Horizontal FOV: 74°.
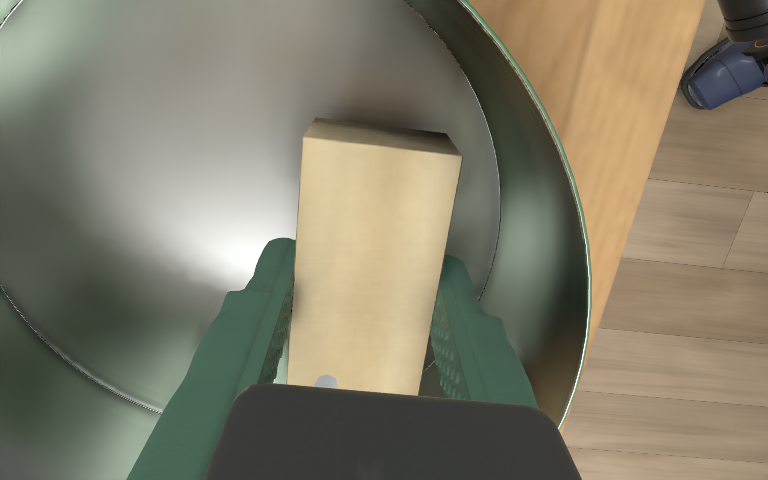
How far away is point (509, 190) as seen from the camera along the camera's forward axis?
0.174m

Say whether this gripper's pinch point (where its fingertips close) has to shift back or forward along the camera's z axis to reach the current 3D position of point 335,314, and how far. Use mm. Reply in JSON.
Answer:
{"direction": "back", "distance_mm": 20}

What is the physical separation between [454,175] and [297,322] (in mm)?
61

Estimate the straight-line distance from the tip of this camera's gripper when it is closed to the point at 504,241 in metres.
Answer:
0.054

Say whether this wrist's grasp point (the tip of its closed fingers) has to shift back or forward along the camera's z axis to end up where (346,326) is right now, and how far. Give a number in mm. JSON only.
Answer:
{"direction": "back", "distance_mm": 18}

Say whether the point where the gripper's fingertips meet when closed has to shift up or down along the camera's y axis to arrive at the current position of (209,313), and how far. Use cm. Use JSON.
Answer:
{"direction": "down", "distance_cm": 1.9}

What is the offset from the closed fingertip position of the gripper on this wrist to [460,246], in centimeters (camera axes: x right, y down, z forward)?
(3.6, -0.7, 2.8)

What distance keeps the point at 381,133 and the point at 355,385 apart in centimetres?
7.6

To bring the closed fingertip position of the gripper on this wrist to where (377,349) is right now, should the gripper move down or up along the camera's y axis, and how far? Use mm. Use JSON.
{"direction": "down", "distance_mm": 23}

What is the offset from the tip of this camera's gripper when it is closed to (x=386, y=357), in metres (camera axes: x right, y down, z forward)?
(0.007, 0.025, -0.014)

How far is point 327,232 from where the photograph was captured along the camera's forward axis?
138mm

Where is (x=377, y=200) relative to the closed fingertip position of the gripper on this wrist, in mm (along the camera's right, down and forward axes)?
(5, -20, -33)

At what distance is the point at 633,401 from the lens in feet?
4.426

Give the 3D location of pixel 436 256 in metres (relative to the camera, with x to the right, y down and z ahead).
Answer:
(0.014, 0.005, 0.142)

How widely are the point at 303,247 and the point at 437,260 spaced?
0.121ft

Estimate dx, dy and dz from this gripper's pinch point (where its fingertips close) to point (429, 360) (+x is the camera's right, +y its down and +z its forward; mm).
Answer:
(25, 41, 48)

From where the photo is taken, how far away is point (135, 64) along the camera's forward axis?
168mm

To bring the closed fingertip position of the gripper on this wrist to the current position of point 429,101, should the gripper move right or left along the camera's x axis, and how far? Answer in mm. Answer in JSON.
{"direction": "right", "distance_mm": 22}

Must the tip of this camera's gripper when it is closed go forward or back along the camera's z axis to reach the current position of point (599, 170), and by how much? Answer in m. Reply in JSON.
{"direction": "forward", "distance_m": 0.022}

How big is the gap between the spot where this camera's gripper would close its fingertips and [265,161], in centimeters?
5.3
